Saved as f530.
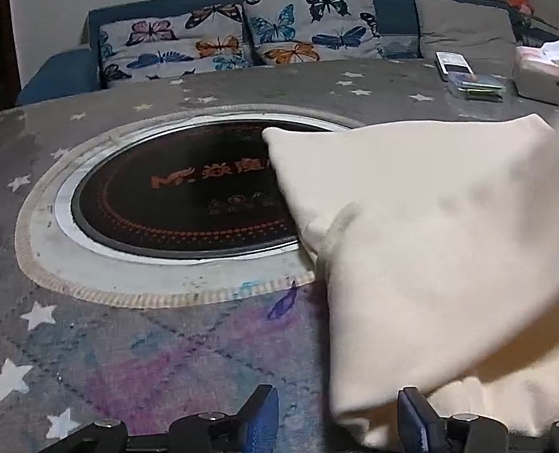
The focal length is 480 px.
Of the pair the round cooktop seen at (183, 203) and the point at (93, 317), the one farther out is the round cooktop seen at (183, 203).
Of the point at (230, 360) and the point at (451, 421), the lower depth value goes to the point at (451, 421).
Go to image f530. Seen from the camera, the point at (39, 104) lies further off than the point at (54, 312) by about three hundred sixty-nine millimetres.
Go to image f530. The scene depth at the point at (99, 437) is eighty-four millimetres.
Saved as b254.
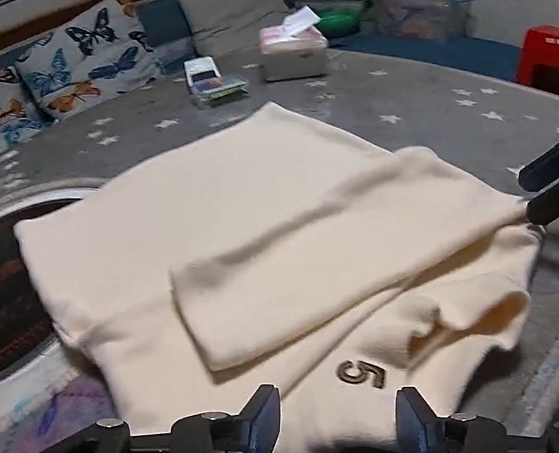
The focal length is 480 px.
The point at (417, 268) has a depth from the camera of two hundred forty-three millimetres.
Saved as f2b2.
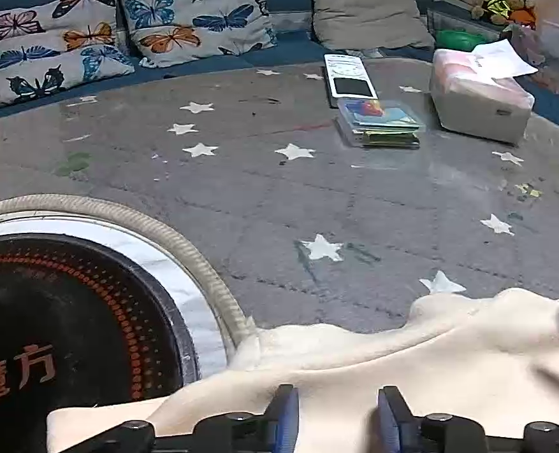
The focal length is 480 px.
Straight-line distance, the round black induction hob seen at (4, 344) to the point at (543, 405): two hundred forty-four millimetres.
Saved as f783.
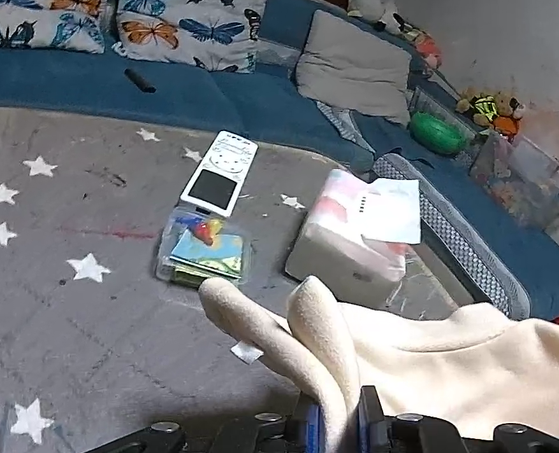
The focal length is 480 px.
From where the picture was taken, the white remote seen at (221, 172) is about four hundred forty-five millimetres away.
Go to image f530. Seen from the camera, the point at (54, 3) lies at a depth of one thousand eight hundred twelve millimetres.
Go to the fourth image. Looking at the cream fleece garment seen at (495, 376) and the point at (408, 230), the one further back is the point at (408, 230).
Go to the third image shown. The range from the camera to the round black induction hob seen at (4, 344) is two hundred millimetres.
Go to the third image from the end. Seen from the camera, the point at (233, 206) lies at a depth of three hundred forty-four millimetres.
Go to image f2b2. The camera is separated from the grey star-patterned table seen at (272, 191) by three hundred twelve millimetres.
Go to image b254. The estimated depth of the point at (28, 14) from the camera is two thousand one hundred twenty-nine millimetres.
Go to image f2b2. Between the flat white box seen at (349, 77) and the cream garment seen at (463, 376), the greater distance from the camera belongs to the flat white box.
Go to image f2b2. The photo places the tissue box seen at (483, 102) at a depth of four hundred two millimetres.
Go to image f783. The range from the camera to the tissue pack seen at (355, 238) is three hundred sixty-three millimetres.
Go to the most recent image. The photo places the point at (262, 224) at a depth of four hundred thirty-one millimetres.
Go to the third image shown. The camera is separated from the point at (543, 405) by one hundred fifty-five millimetres.
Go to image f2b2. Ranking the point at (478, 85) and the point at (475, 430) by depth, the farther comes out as the point at (478, 85).
